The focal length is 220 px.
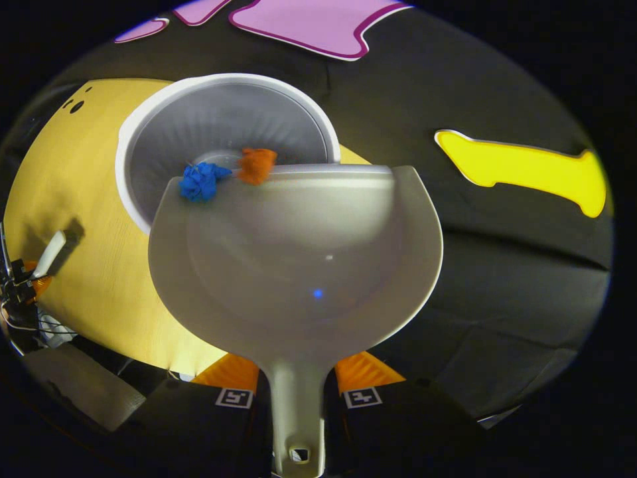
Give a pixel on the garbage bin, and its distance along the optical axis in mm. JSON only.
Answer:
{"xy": [162, 106], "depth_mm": 136}

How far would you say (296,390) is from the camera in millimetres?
77

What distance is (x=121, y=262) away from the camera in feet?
0.976

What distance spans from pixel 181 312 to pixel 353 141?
16.89 inches

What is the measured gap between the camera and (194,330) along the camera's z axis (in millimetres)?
95

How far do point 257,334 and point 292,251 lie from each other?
0.253 feet

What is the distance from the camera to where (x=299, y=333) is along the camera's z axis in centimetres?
12.8

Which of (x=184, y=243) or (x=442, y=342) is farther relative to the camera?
(x=442, y=342)

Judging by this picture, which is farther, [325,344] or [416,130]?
[416,130]

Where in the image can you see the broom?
[50,253]

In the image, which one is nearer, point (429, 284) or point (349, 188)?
point (429, 284)

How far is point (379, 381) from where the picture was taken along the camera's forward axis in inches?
3.06

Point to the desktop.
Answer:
(70, 219)

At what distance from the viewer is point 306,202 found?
0.555 ft

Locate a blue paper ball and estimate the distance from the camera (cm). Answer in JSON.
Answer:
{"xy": [199, 181], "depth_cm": 15.4}

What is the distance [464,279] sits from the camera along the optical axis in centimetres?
50.0

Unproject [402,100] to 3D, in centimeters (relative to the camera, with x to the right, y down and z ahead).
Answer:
(11.2, -19.7, 19.9)

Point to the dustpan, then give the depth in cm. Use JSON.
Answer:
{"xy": [295, 279], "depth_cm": 15.9}

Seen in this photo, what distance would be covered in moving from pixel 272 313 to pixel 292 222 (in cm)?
8.1

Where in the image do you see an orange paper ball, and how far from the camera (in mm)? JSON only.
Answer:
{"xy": [257, 164], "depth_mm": 162}

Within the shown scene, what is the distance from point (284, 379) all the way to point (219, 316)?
0.226 feet

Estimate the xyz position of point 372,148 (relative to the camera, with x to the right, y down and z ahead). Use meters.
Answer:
(0.113, -0.206, 0.384)

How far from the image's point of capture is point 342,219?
169 millimetres
